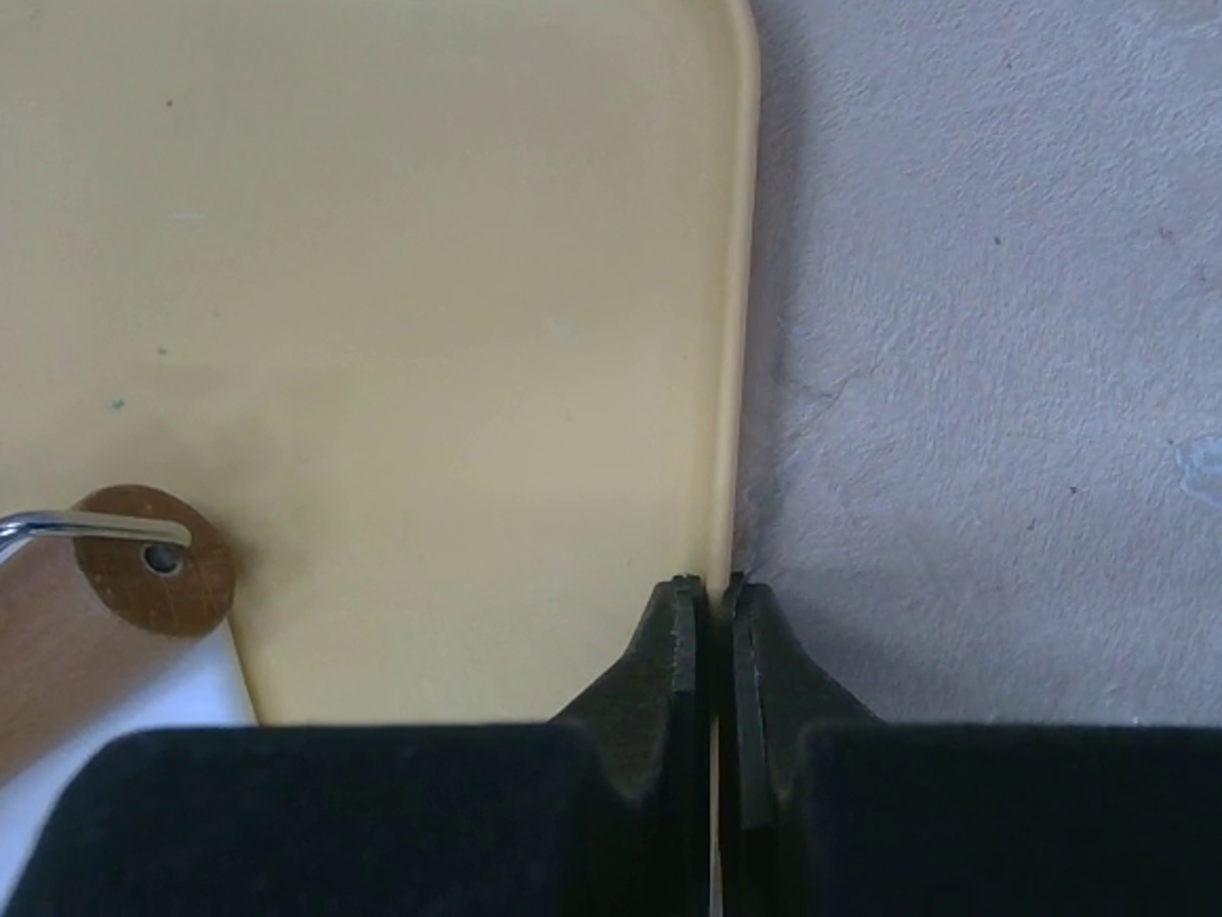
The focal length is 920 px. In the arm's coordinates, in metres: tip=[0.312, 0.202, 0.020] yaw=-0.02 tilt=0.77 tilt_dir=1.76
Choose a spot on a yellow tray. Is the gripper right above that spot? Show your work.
Yellow tray: pixel (289, 173)
Spot straight below the gripper: (727, 575)
Gap right in the image ≈ -0.077 m
Gap up in the image ≈ 0.069 m
Image right, in the arm's axes = (cos(yaw), sin(yaw)) = (cos(-0.02), sin(-0.02)) = (1.000, -0.020)
Image up, in the arm's axes = (-sin(yaw), cos(yaw)) = (0.020, 1.000)
Move = gap right · image right + gap up · image up = -0.077 · (1.000, -0.020) + 0.069 · (0.020, 1.000) = (-0.076, 0.071) m
Goal = tip + move = (0.312, 0.202) + (-0.076, 0.071) = (0.236, 0.273) m
Length of the move = √((-0.076)² + 0.071²) = 0.104 m
Lined up (within 0.02 m)? 0.104 ≥ 0.02, so no
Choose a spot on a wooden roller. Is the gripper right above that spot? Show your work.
Wooden roller: pixel (72, 622)
Spot straight below the gripper: (727, 575)
Gap right in the image ≈ -0.097 m
Gap up in the image ≈ -0.004 m
Image right, in the arm's axes = (cos(yaw), sin(yaw)) = (cos(-0.02), sin(-0.02)) = (1.000, -0.020)
Image up, in the arm's axes = (-sin(yaw), cos(yaw)) = (0.020, 1.000)
Move = gap right · image right + gap up · image up = -0.097 · (1.000, -0.020) + (-0.004) · (0.020, 1.000) = (-0.097, -0.002) m
Goal = tip + move = (0.312, 0.202) + (-0.097, -0.002) = (0.215, 0.200) m
Length of the move = √((-0.097)² + (-0.002)²) = 0.097 m
Lined up (within 0.02 m)? 0.097 ≥ 0.02, so no
